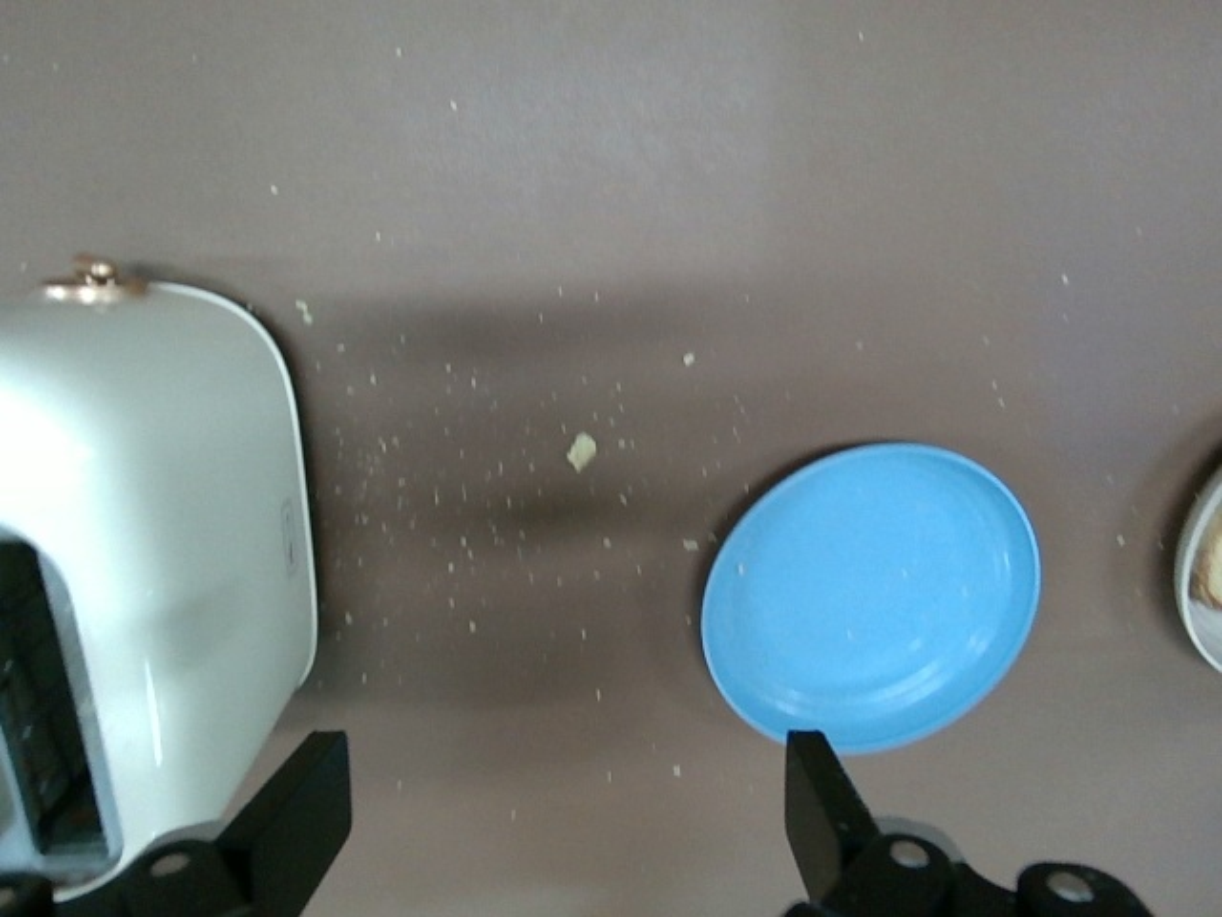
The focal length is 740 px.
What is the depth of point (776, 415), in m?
0.403
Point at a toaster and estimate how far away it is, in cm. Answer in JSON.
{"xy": [159, 606], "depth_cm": 24.9}
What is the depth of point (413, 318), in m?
0.370
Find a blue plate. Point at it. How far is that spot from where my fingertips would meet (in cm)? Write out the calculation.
Where the fingertips would meet: at (570, 746), depth ≈ 16.4 cm
Blue plate: at (871, 597), depth ≈ 43.9 cm
Forward = object depth - fingertip depth = 43.9 - 16.4 = 27.5 cm
Right of the fingertips ≈ 16.2 cm
Down from the fingertips ≈ 1.5 cm
Distance = sqrt(forward^2 + right^2 + down^2) = sqrt(27.5^2 + 16.2^2 + 1.5^2) = 32.0 cm
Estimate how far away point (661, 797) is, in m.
0.483
